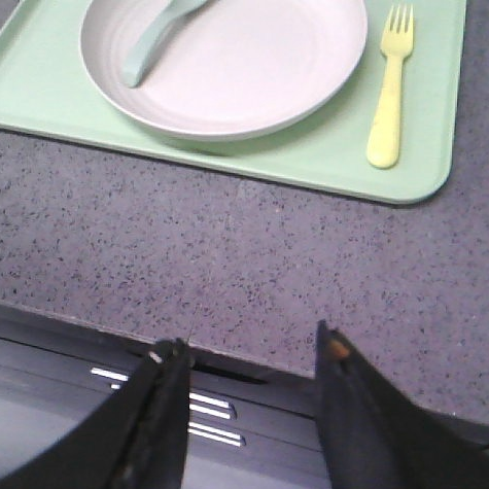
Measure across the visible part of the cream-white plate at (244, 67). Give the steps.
Real span ≈ 19.8 cm
Edge pixels: (86, 70), (352, 70)
Apparent span = 352 - 86 = 266 px
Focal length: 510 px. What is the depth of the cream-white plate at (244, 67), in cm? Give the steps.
Distance = focal length × real span / apparent span = 510 × 19.8 / 266 = 38.0 cm
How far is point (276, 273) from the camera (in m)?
0.33
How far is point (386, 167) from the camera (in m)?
0.36
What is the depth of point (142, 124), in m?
0.36
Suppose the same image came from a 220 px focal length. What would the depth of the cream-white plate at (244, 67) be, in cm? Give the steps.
Distance = focal length × real span / apparent span = 220 × 19.8 / 266 = 16.4 cm
